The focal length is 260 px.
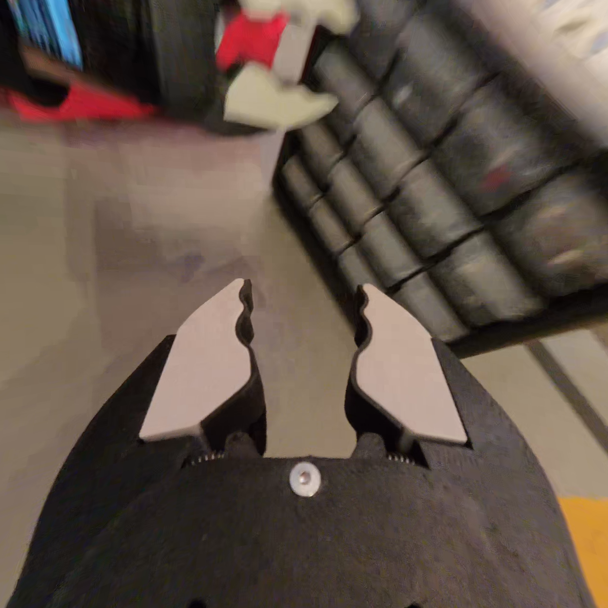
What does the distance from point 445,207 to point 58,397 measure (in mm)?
292

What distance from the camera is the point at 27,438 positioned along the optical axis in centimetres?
16.4

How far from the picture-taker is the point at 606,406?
380 millimetres

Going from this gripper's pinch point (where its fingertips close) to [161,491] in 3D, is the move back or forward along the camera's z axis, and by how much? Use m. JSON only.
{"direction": "back", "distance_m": 0.096}

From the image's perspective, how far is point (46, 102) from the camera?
168mm

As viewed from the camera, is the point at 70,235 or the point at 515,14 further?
the point at 70,235

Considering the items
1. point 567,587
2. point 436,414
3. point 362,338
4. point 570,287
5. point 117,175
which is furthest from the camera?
point 117,175

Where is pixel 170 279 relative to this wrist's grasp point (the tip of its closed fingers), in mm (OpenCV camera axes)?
(-125, -13, 94)

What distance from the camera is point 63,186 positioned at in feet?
0.778

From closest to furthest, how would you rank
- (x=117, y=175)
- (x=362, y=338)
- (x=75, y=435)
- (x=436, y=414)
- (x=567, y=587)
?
1. (x=567, y=587)
2. (x=436, y=414)
3. (x=362, y=338)
4. (x=75, y=435)
5. (x=117, y=175)

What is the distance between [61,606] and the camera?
36mm

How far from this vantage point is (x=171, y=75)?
0.109 metres

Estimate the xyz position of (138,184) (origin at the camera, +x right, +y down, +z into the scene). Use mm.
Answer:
(-171, -124, 264)

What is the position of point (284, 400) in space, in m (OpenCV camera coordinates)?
(-0.017, 0.087, 0.229)

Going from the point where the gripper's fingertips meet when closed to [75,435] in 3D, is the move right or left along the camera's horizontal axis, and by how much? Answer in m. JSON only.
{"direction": "left", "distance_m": 0.155}

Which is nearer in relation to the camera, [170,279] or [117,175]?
[170,279]

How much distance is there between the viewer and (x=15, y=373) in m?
0.175

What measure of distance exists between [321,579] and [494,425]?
0.173 ft

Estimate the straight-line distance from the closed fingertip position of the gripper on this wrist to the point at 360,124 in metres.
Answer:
0.131

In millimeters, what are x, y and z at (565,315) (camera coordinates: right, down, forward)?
(133, 6, 130)

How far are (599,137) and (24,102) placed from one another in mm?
427

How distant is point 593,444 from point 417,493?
0.490m

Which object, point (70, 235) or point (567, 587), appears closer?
point (567, 587)

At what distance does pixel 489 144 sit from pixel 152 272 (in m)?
0.263

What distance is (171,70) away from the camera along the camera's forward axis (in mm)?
107

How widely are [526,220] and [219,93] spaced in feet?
0.615

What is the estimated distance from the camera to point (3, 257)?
0.199 meters
